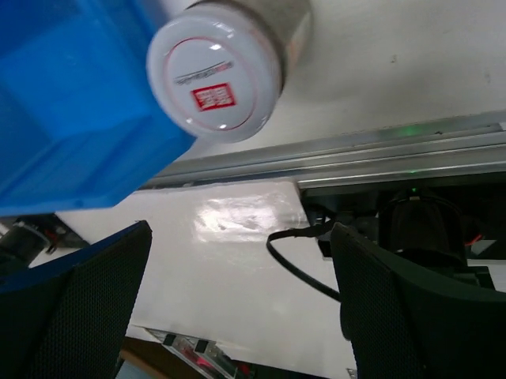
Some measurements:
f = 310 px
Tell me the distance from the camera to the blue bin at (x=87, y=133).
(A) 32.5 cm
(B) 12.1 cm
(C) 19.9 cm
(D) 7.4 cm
(A)
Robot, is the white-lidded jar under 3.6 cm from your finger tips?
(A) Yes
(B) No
(B)
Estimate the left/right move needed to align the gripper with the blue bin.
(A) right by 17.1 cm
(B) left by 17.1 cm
(B)
